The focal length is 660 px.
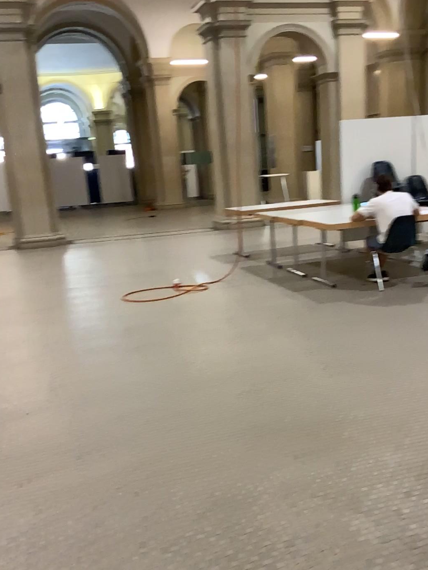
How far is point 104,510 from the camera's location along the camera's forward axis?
2.97 metres

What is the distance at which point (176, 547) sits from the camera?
262cm

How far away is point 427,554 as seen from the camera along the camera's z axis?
241 centimetres

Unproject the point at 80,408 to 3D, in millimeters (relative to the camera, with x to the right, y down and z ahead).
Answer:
(-863, 801, 4261)

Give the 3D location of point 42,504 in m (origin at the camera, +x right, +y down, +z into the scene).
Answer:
(-0.80, 1.03, 3.08)

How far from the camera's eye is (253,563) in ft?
8.08

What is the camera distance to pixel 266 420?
382cm

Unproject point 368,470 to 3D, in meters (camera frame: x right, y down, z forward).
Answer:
(0.75, 0.90, 3.12)

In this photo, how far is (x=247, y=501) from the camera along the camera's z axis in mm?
2928

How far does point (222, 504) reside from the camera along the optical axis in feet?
9.59

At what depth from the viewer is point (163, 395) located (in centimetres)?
436

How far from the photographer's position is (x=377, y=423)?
366 cm
